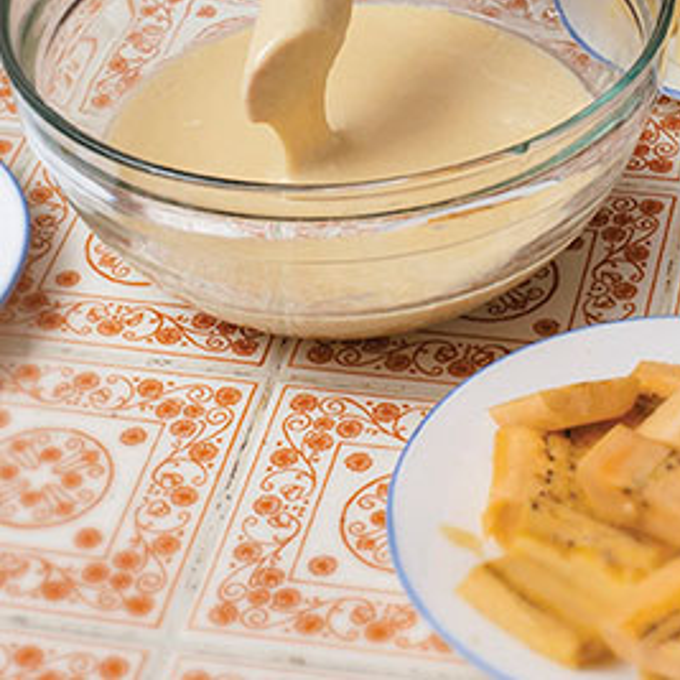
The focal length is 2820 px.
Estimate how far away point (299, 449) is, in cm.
97.0
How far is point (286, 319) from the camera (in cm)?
98.3
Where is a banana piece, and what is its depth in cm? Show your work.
Position in the image: (569, 406)
Edges: (492, 416), (635, 393)
Size in the image = sqrt((635 - 492)^2 + (416 - 393)^2) = 145 px
Physical size ≈ 4.7 cm
Depth = focal length * physical size / size in the image = 2820 * 4.7 / 145 = 91.4 cm
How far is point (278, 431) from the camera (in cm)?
97.9
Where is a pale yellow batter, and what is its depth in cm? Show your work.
Position in the image: (370, 100)
Edges: (110, 131), (574, 80)
Size in the image = sqrt((574 - 110)^2 + (131 - 80)^2) = 467 px
Physical size ≈ 17.9 cm
Depth = focal length * physical size / size in the image = 2820 * 17.9 / 467 = 108.1 cm
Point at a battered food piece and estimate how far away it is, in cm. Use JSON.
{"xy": [306, 14], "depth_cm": 100.3}
